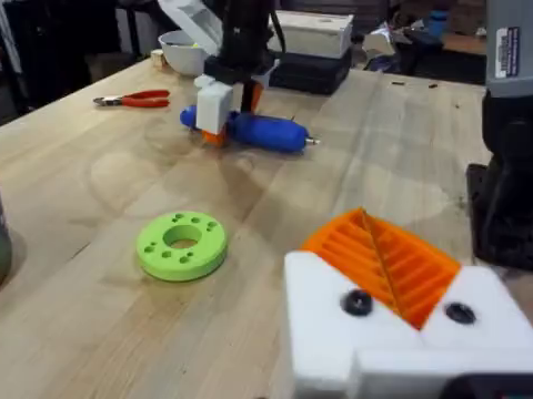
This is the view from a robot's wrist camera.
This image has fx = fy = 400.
how wide would u say the green disc @ x=181, y=245 is
(Unit: centimeters) Return JSON.
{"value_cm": 9}
Find the depth of the green disc @ x=181, y=245. (Unit: centimeters) Return JSON.
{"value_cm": 42}
Find which of the blue screwdriver @ x=264, y=132 and the white bowl @ x=185, y=57 lies farther from the camera. Return JSON.
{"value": "white bowl"}
